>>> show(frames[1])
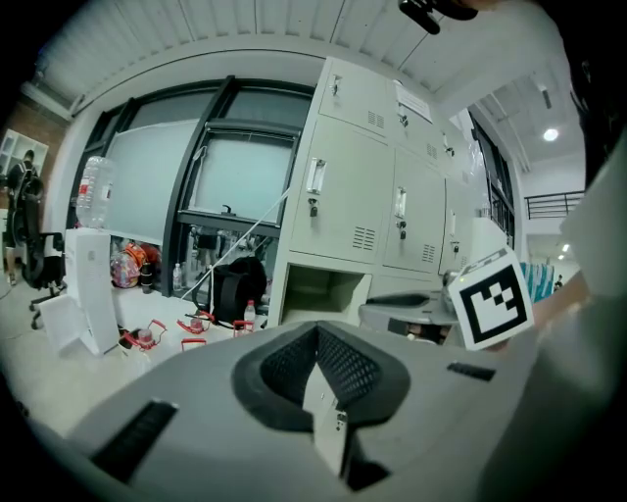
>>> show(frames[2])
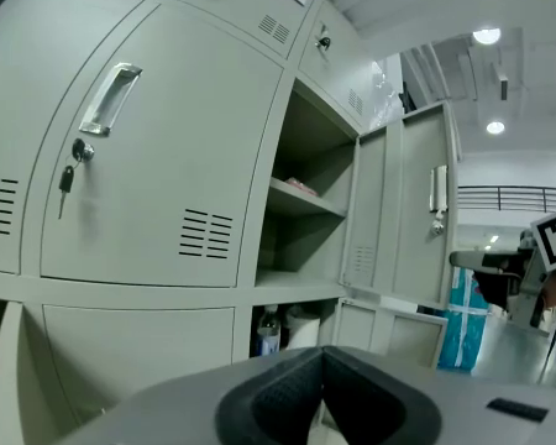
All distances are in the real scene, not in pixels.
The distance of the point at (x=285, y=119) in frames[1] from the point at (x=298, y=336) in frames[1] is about 156.4 centimeters.
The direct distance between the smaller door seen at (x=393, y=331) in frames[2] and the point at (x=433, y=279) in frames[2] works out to 15.6 centimeters.
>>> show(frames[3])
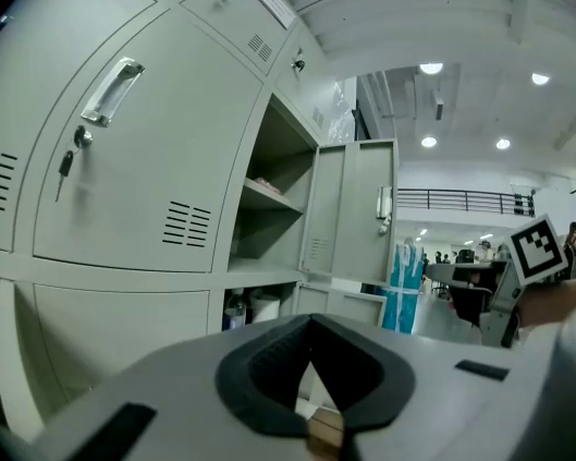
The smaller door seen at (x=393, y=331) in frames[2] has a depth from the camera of 30.9 centimeters.
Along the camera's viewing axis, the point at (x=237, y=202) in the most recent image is 30.2 centimeters out.
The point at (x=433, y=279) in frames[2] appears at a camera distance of 25.1 centimeters.
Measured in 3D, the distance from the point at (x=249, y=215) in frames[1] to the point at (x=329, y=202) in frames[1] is 87.0 centimeters.
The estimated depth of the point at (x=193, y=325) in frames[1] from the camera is 55.6 centimeters.
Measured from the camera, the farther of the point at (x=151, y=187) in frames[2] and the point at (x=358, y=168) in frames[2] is the point at (x=358, y=168) in frames[2].
